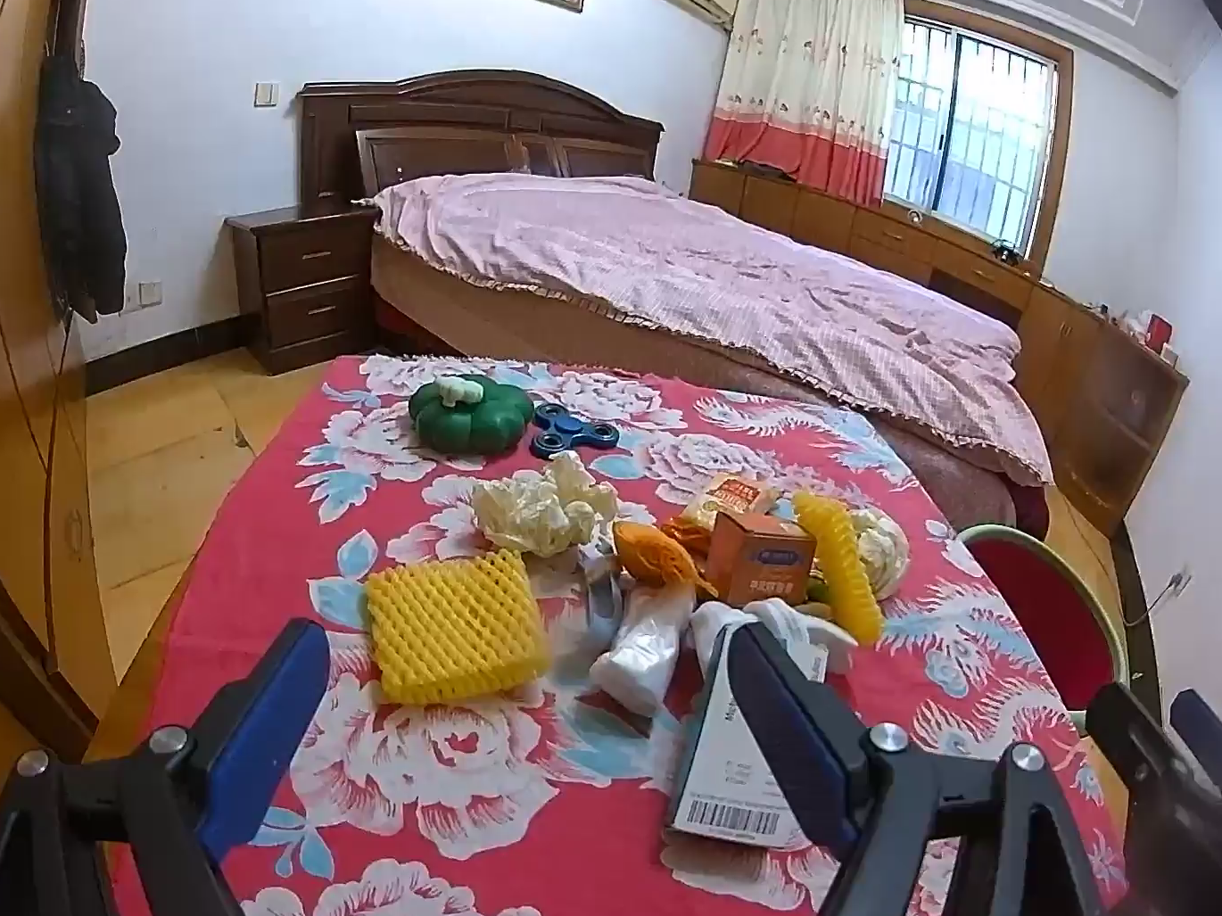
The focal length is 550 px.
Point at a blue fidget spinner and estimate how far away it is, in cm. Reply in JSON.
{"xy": [570, 432], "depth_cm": 42.0}
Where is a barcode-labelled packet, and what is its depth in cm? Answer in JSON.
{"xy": [730, 769], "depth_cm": 18.7}
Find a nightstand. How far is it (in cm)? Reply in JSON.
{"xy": [302, 296], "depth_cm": 159.5}
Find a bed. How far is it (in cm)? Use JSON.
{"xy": [699, 287], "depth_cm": 106.8}
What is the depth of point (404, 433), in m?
0.41
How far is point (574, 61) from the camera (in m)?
2.15
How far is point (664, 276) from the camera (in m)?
1.13
